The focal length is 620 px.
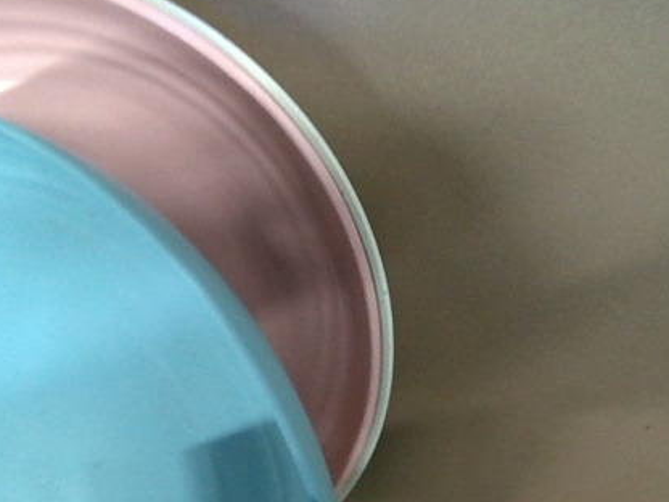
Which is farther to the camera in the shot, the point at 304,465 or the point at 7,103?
the point at 7,103

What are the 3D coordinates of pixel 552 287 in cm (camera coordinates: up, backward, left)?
(-1.1, -18.3, -6.6)

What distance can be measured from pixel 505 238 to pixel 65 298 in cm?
12.0

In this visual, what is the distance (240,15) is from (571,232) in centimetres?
11.1

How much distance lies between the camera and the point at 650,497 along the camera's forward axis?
198 millimetres

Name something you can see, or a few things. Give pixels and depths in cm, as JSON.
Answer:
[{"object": "light blue plate", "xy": [39, 395], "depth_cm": 16.7}, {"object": "pink plate", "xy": [248, 218], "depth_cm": 18.7}]

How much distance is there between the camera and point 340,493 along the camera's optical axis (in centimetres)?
18.6

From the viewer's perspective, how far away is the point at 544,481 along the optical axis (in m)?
0.205

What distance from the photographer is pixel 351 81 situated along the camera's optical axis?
177 mm

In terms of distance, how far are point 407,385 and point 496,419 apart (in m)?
0.032

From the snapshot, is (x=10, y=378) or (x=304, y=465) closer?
(x=304, y=465)

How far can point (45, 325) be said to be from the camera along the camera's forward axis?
16.1 centimetres

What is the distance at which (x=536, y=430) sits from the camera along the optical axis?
19.9 centimetres

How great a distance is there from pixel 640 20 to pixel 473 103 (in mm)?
46

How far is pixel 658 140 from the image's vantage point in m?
0.164

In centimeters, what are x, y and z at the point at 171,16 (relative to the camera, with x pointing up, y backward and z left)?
(5.7, -16.1, 4.0)

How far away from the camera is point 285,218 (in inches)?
7.24

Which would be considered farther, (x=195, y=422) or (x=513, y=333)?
(x=513, y=333)
